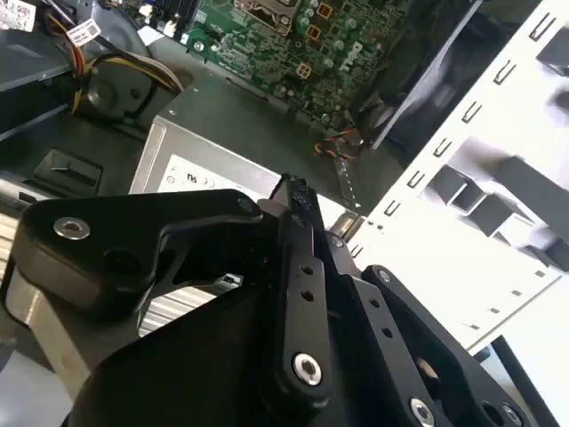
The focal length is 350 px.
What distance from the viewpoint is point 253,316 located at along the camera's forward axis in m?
0.079

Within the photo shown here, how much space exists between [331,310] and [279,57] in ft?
0.906

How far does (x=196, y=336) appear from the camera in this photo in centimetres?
6.8

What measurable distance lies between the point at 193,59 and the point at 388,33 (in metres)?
0.177

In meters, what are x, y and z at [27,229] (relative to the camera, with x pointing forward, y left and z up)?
(0.067, 0.049, -0.003)

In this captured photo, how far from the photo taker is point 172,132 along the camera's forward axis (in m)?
0.205

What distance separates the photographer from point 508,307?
500mm

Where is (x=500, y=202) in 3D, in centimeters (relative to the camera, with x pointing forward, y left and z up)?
(38.1, -23.8, 1.1)

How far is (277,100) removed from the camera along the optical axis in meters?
0.341

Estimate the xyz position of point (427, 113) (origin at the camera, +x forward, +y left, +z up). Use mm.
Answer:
(197, -81, 56)

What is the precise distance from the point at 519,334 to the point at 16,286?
2.111 m

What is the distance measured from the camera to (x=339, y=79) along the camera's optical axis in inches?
12.81

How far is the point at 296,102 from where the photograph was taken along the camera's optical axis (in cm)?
33.8

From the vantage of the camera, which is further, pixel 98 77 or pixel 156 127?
pixel 98 77

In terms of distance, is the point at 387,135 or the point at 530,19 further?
the point at 387,135

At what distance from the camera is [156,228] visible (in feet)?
0.271

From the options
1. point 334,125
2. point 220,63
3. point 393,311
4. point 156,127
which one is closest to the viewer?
point 393,311

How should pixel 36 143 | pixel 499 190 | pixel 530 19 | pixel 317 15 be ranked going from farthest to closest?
pixel 499 190 > pixel 317 15 > pixel 36 143 > pixel 530 19

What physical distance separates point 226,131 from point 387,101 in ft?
0.346

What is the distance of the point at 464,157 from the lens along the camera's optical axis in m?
0.372

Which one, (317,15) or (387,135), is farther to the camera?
(317,15)

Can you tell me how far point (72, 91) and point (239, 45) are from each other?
0.149 metres

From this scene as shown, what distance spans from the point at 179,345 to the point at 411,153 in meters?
0.176
